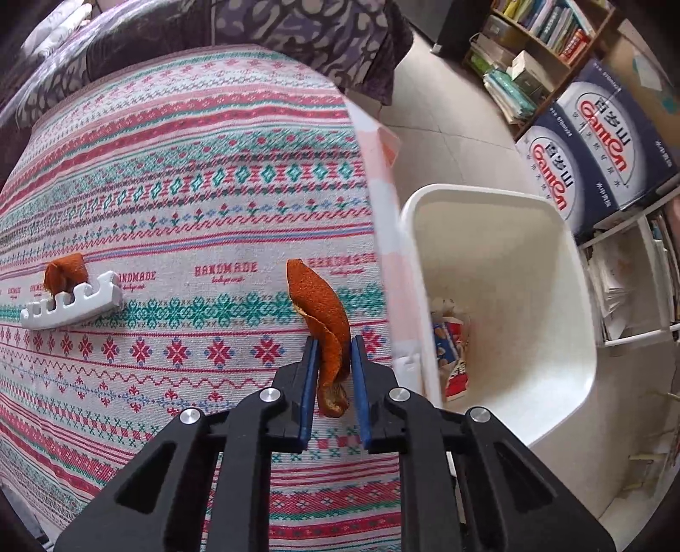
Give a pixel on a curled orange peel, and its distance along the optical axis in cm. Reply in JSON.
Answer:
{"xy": [320, 310], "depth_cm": 11.9}

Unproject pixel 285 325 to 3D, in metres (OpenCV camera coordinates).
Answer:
(-0.027, 0.025, 0.143)

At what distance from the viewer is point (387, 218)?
0.168m

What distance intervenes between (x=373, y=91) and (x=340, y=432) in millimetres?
485

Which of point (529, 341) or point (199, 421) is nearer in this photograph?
point (199, 421)

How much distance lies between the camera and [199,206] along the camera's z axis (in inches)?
6.08

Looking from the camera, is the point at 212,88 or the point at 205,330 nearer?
the point at 205,330

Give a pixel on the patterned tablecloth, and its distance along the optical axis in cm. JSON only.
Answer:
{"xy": [191, 191], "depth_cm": 15.7}

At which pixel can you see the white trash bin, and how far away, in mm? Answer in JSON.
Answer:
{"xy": [502, 306], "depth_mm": 321}

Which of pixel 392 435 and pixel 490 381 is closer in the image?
pixel 392 435

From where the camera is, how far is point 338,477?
12.1cm

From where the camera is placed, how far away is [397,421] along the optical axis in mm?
70

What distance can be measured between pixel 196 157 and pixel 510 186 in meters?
0.722

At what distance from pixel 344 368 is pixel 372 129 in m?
0.188

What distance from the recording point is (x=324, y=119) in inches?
7.38

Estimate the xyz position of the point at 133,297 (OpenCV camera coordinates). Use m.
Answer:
(-0.132, 0.010, 0.134)

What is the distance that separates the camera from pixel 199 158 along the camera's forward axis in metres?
0.163

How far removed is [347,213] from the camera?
0.535 feet

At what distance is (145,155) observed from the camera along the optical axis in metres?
0.160

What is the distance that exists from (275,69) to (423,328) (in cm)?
30.3
